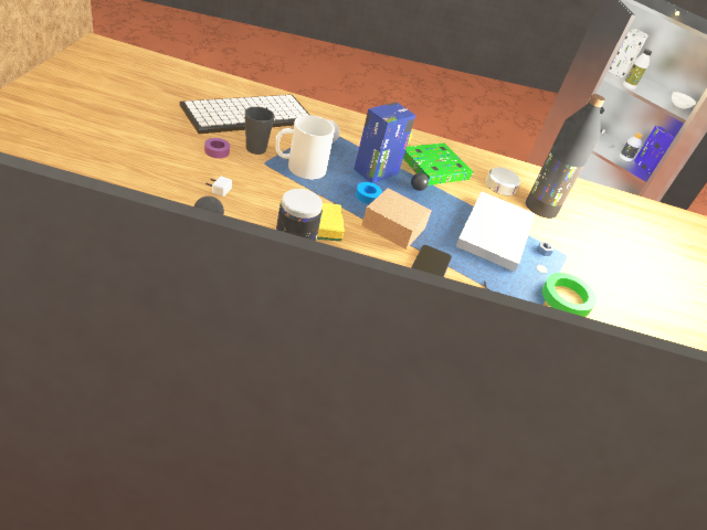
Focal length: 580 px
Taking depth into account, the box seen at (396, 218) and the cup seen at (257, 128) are 0.38 m apart.
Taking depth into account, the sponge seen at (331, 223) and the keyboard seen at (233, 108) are 0.48 m apart.
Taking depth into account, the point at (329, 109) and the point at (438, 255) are 0.61 m apart.
